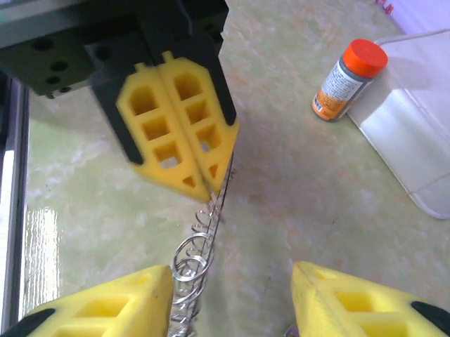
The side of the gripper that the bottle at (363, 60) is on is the right.
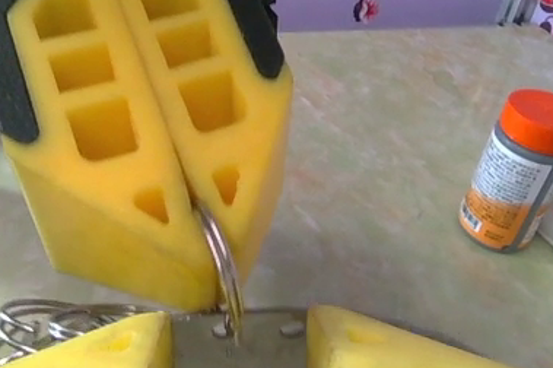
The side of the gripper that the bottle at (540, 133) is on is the right.
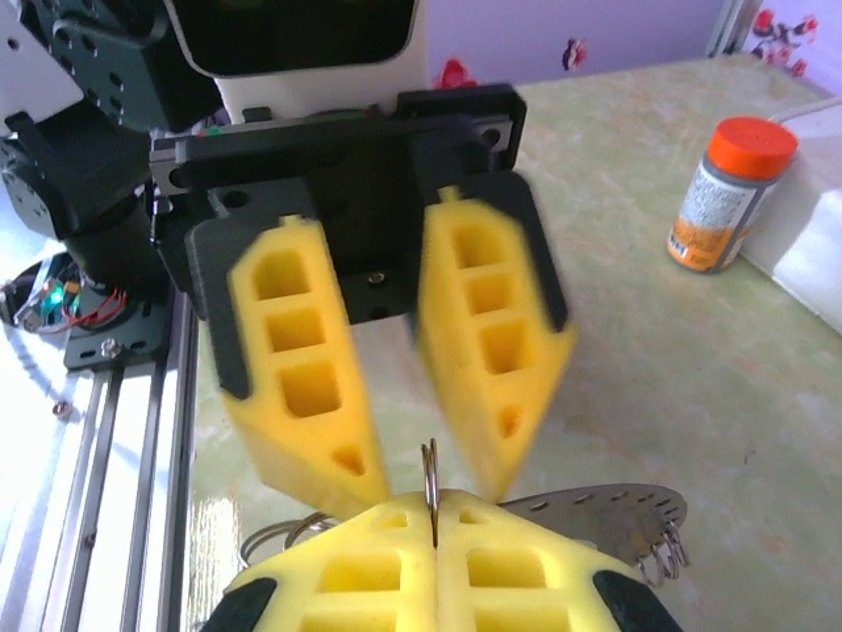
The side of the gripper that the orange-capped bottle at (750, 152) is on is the right.
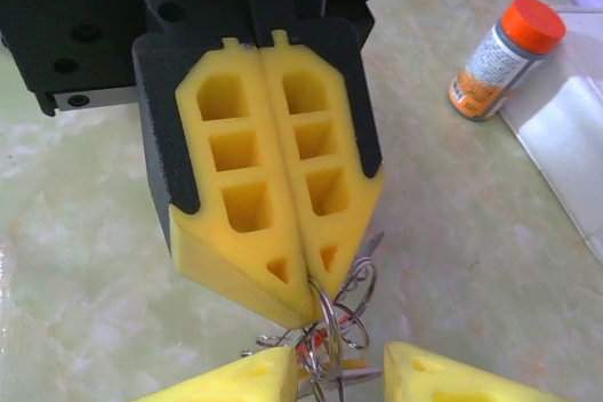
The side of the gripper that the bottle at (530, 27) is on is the right.
